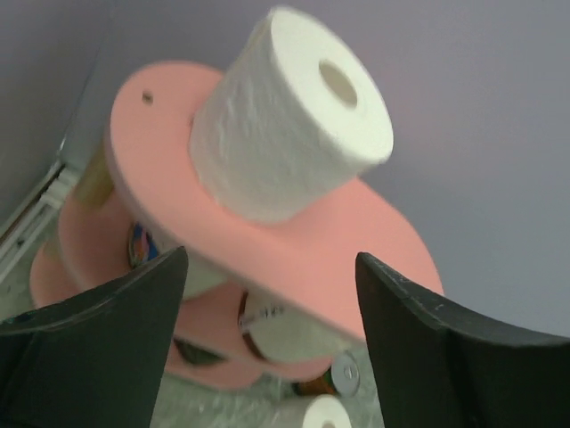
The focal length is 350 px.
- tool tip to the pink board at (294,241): 0.135 m
